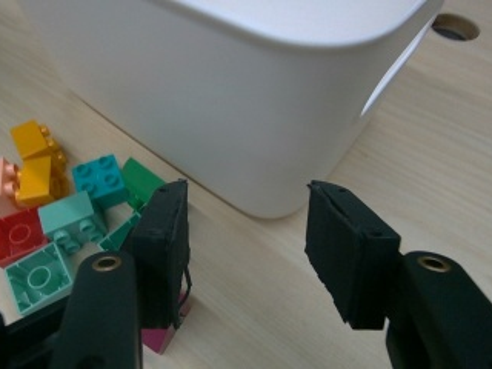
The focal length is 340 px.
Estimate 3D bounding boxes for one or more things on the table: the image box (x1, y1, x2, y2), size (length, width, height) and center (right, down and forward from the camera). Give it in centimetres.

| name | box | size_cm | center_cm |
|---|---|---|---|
| teal toy block | [38, 192, 108, 254] | [3.3, 2.6, 3.2] | [-10.8, 2.7, 20.8] |
| orange toy block | [11, 120, 66, 171] | [3.9, 2.5, 3.2] | [-14.9, -2.2, 23.6] |

